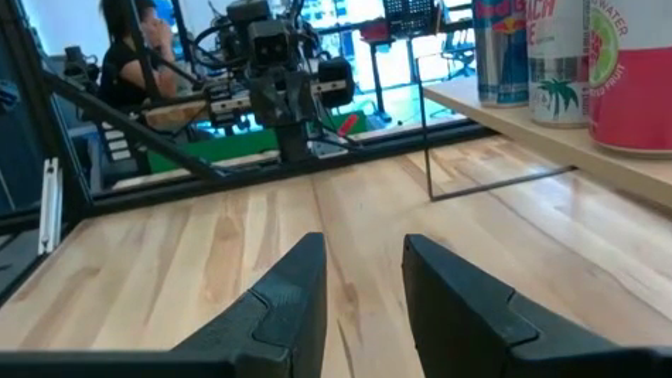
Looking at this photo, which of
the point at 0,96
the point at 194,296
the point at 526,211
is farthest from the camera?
the point at 0,96

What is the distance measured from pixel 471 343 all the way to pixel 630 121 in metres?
0.207

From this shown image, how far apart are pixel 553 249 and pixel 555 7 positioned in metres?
0.244

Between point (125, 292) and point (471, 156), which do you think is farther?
point (471, 156)

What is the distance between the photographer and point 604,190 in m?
0.533

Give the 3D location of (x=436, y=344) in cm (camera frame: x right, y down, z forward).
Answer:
(1.8, 2.8, 8.5)

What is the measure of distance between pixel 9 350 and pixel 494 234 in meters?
0.484

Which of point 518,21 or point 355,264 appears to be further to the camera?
point 355,264

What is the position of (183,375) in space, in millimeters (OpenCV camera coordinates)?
(-12, 14, 35)

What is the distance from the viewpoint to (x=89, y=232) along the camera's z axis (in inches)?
26.42

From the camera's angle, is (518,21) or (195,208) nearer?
(518,21)

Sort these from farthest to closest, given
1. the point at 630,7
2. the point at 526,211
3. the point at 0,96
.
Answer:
the point at 0,96
the point at 526,211
the point at 630,7

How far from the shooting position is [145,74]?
6.158ft

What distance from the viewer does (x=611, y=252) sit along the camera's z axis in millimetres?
419

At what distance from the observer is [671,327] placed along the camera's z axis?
325mm

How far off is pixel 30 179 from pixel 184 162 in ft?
10.882

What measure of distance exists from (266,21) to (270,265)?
28.8cm

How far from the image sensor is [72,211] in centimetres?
71.3

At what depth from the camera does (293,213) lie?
62.1 centimetres

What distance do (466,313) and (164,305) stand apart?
0.439m

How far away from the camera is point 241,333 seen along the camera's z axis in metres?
0.063

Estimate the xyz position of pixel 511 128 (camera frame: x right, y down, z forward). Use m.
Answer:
(0.127, -0.044, 0.335)

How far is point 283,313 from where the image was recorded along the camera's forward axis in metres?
0.068
